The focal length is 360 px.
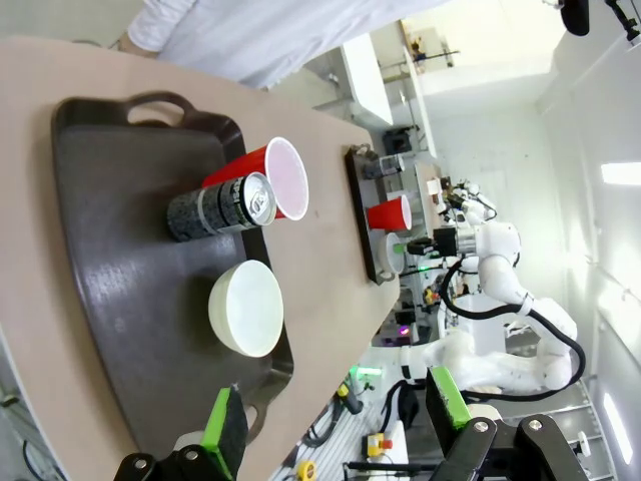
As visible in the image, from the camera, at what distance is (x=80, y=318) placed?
28.2cm

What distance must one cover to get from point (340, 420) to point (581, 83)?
3.634 m

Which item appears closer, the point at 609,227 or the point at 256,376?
the point at 256,376

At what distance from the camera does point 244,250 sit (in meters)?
0.502

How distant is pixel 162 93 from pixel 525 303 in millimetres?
899

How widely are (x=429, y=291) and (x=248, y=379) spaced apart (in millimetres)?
2265

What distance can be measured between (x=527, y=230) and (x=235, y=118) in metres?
4.804

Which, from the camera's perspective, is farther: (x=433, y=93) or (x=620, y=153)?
(x=433, y=93)

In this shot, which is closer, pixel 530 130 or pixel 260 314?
pixel 260 314

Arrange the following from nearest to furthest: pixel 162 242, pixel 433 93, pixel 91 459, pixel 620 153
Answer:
pixel 91 459, pixel 162 242, pixel 620 153, pixel 433 93

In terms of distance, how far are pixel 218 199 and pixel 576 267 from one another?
4600 mm

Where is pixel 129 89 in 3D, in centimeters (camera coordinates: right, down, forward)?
(-21.4, -18.6, 36.1)

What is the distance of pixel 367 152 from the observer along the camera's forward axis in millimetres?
988

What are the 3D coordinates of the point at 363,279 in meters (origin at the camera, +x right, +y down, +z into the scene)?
(0.125, 0.076, 0.894)

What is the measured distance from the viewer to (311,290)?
658mm

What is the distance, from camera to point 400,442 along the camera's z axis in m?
1.280

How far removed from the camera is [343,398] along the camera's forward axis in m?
0.979

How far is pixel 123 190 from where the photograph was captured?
1.121 feet

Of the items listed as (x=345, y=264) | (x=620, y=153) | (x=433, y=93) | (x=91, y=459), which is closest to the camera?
(x=91, y=459)

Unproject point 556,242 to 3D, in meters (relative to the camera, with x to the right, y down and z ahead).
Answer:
(3.222, -0.085, 4.061)

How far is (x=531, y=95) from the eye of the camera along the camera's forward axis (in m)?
3.704

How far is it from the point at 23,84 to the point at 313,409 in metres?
0.621

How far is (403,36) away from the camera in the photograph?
3.672 metres
